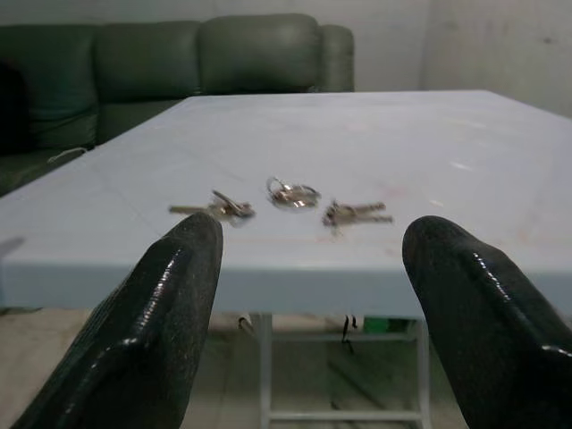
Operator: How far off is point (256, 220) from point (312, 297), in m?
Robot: 0.087 m
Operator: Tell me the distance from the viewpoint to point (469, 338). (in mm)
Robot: 71 mm
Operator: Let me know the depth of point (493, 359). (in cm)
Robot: 6.3 cm
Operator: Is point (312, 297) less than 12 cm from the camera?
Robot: no
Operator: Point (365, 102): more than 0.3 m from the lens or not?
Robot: yes
